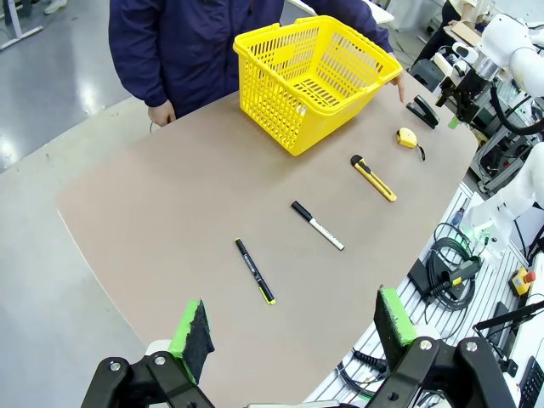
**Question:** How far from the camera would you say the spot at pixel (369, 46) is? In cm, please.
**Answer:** About 67.9 centimeters.

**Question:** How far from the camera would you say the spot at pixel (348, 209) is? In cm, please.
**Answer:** About 65.3 centimeters.

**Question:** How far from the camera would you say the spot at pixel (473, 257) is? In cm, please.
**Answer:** About 81.5 centimeters.

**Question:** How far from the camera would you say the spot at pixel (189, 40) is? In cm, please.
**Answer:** About 62.3 centimeters.

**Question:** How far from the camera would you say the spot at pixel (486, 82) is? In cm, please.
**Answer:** About 56.5 centimeters.

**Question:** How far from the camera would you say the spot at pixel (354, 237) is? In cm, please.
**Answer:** About 62.4 centimeters.

